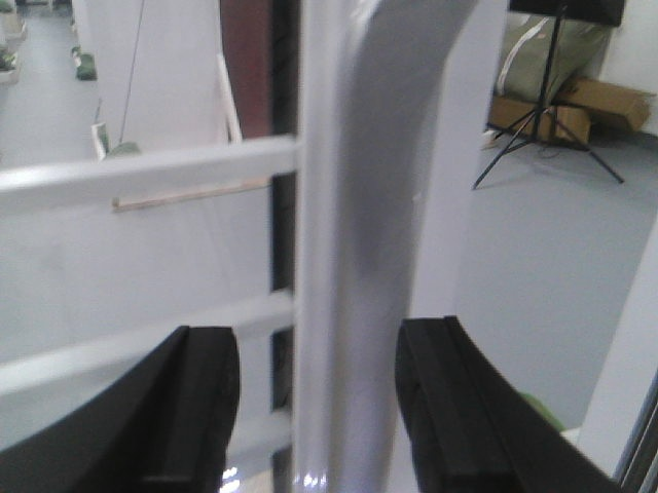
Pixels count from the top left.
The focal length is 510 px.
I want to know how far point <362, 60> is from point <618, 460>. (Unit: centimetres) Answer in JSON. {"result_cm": 60.2}
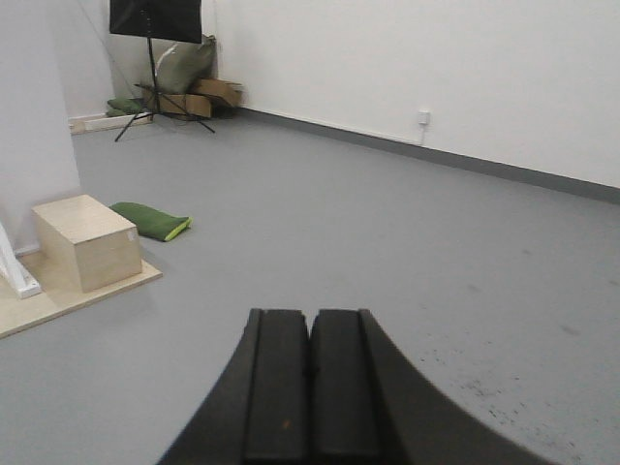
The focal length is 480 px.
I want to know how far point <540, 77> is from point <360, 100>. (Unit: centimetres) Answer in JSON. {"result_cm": 135.2}
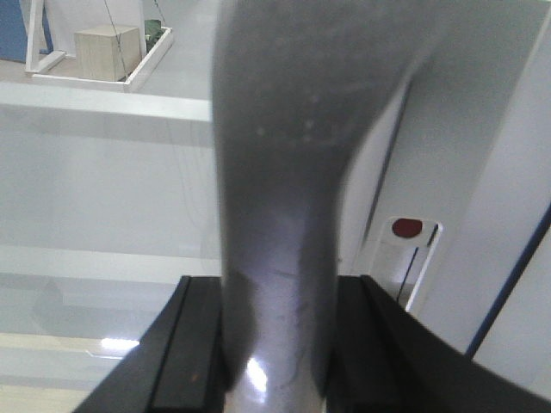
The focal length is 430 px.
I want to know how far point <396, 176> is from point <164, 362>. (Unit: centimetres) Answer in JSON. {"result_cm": 15.7}
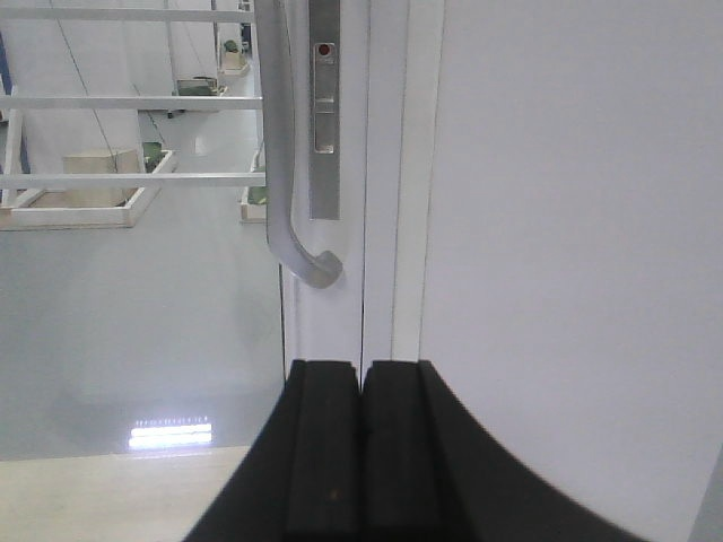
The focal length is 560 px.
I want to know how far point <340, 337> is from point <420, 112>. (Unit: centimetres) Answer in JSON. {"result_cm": 22.8}
